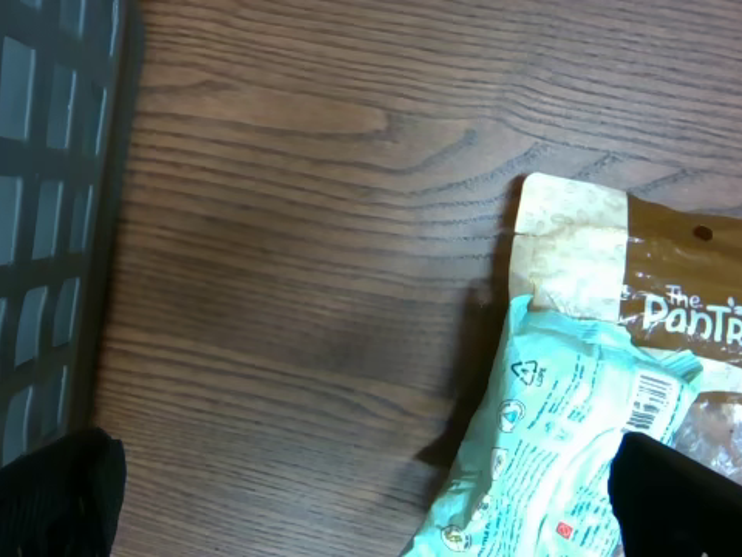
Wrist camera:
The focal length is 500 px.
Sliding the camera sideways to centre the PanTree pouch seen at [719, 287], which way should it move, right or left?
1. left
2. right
2. right

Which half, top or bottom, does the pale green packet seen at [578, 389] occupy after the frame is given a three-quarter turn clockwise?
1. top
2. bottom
1. top

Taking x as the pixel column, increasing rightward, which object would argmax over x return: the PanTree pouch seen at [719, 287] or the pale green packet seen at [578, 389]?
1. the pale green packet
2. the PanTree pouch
2. the PanTree pouch

